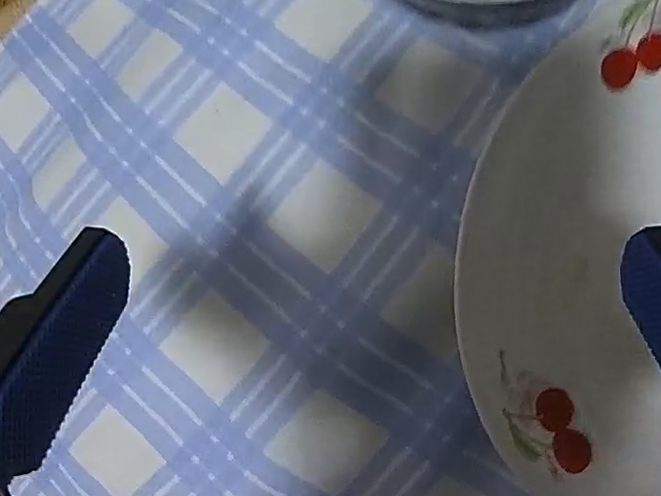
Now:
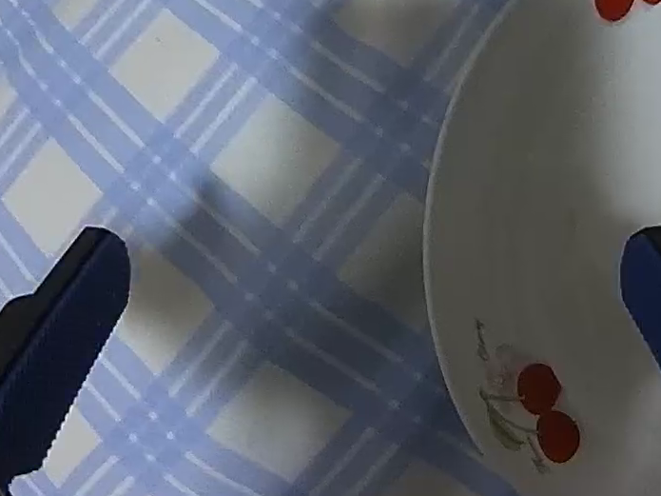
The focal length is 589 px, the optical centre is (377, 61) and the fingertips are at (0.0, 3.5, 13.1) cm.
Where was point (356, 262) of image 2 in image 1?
[396, 303]
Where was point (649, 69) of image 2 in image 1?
[650, 127]
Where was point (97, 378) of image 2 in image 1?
[157, 403]
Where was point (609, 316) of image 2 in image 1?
[618, 347]
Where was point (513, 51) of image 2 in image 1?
[529, 120]
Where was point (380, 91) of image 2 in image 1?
[415, 156]
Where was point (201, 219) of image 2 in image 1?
[258, 267]
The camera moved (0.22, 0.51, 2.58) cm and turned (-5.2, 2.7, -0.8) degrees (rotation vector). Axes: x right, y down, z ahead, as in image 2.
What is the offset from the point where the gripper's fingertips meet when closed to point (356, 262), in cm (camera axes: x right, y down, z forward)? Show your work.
Same point in image 1: (396, 303)
Lens distortion: too large to triangulate
Depth by eye ≈ 15.0 cm
Right of the camera ≈ -0.6 cm
Down from the camera ≈ 5.3 cm
From the fingertips = (right, down, depth) − fingertips = (-0.6, 5.3, 15.0) − (0.0, 3.5, 13.1) = (-0.6, 1.8, 1.9) cm
Between the fingers? no
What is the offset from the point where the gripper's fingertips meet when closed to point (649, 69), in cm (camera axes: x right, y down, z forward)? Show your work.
Same point in image 1: (650, 127)
Lens distortion: too large to triangulate
Depth by eye ≈ 16.1 cm
Right of the camera ≈ 8.0 cm
Down from the camera ≈ 0.2 cm
From the fingertips = (right, down, depth) − fingertips = (8.0, 0.2, 16.1) − (0.0, 3.5, 13.1) = (8.0, -3.3, 3.0) cm
Between the fingers? no
